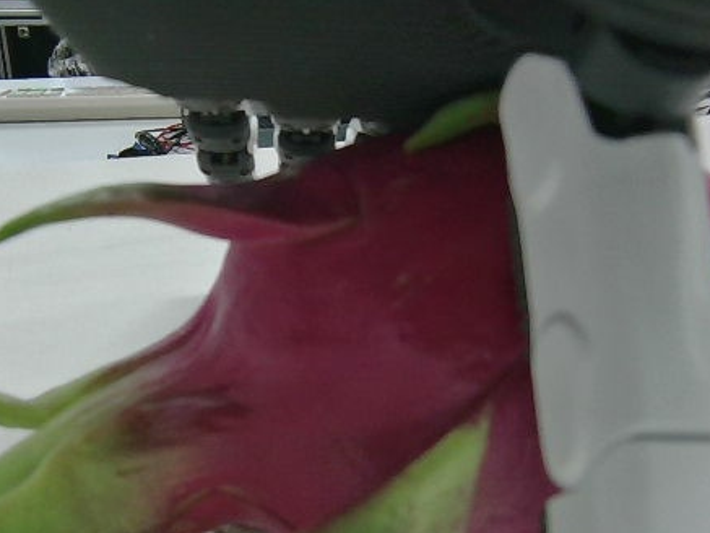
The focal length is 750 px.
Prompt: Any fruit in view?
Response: yes

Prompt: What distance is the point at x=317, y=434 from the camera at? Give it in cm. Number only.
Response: 11

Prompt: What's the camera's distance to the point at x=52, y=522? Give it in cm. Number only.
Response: 11

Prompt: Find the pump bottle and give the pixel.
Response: pump bottle not found

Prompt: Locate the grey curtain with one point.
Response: not in this picture

